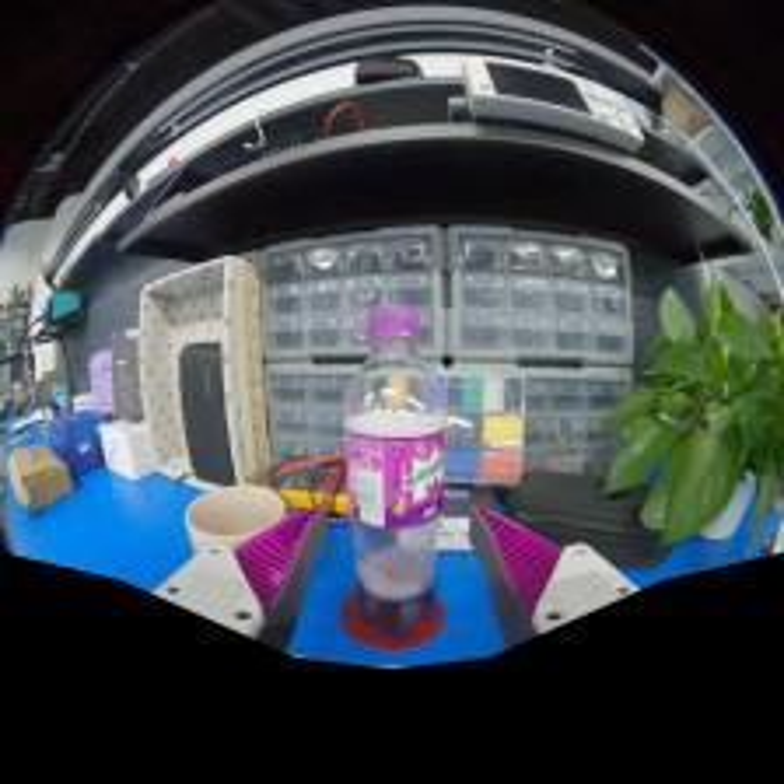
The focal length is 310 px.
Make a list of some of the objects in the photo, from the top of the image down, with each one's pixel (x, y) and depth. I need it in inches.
1. black case: [201, 386], 14.8 in
2. plastic bottle: [393, 407], 6.0 in
3. black case: [558, 509], 9.9 in
4. beige bowl: [229, 516], 10.0 in
5. red round coaster: [365, 631], 7.4 in

